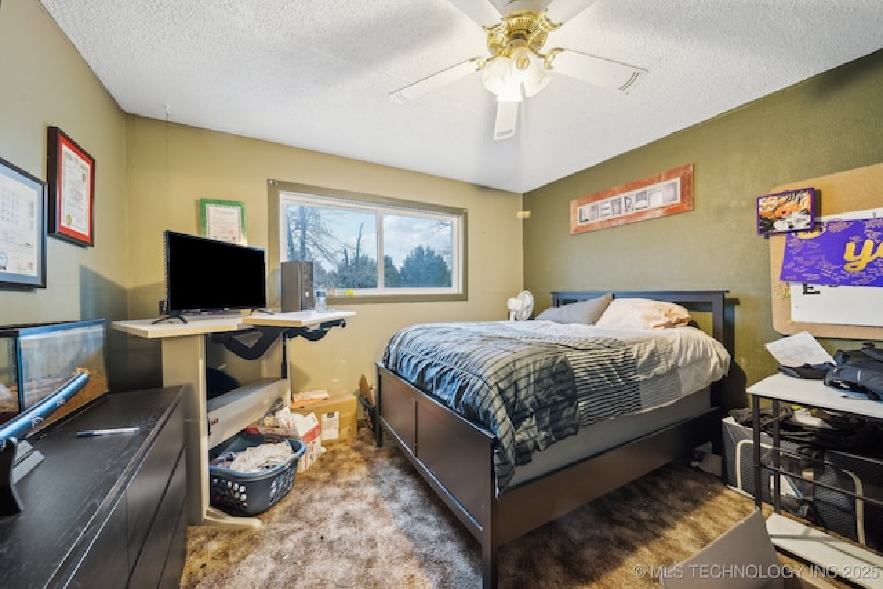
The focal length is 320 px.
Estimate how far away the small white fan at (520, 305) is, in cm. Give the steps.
Endpoints: (522, 290), (522, 321)
Real size ≈ 32.2 cm
Size in pixels = 321 - 290 = 31 px
Depth = focal length · real size / size in pixels = 320 · 32.2 / 31 = 332.4 cm
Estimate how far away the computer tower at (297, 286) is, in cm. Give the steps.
Endpoints: (295, 260), (296, 311)
Real size ≈ 35.2 cm
Size in pixels = √((296 - 295)² + (311 - 260)²) = 51 px
Depth = focal length · real size / size in pixels = 320 · 35.2 / 51 = 220.9 cm
